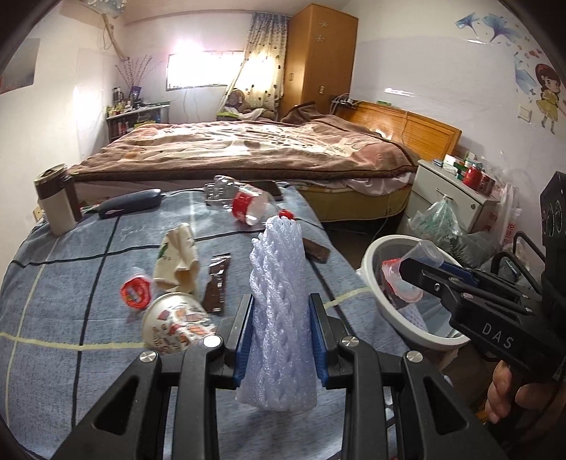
Seen from the camera, of the brown wrapper @ (218, 286) and the red label @ (244, 205) the further one is the red label.
The distance between the lens and the crumpled paper bag @ (177, 262) is 0.252 meters.
Of the red lid @ (136, 291) and the printed paper cup @ (173, 325), the shallower in depth is the printed paper cup.
As for point (446, 341) and the dark blue case @ (128, 206), the farther away is the dark blue case @ (128, 206).
Seen from the camera, point (259, 111) lies at a depth of 2.261 meters.
Looking through the camera, point (369, 115) is about 1.558 meters away.
Measured from the camera, point (353, 131) is 1.437 meters away.
